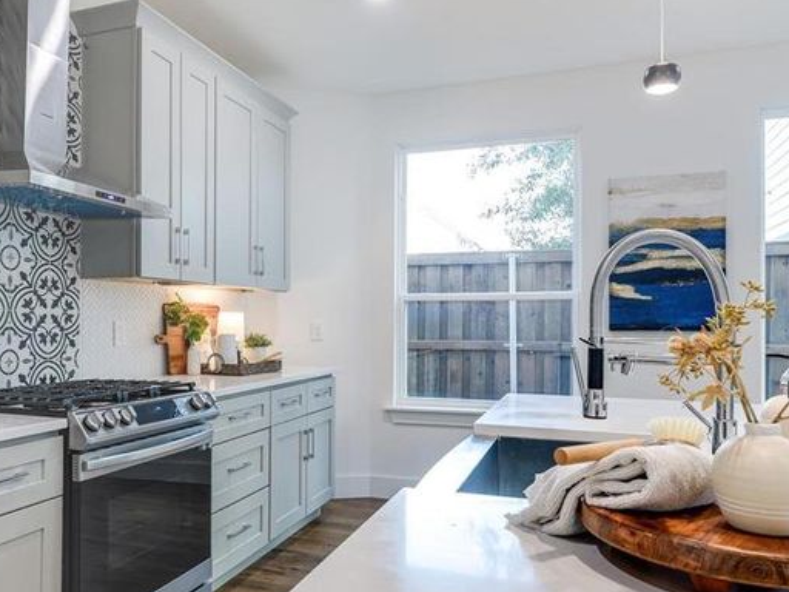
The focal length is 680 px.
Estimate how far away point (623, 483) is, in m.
0.921
